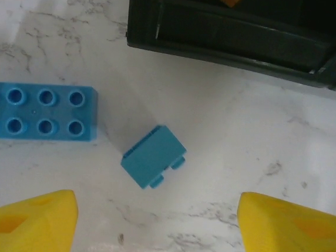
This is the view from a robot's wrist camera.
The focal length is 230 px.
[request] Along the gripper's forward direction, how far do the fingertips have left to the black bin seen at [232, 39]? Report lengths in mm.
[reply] 58 mm
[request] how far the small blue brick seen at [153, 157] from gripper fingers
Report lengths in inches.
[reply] 1.2 in
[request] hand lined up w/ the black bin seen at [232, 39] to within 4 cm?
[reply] no
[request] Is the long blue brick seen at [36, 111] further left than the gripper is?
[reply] yes
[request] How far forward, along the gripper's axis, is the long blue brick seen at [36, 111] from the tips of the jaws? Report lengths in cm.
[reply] 4.6 cm
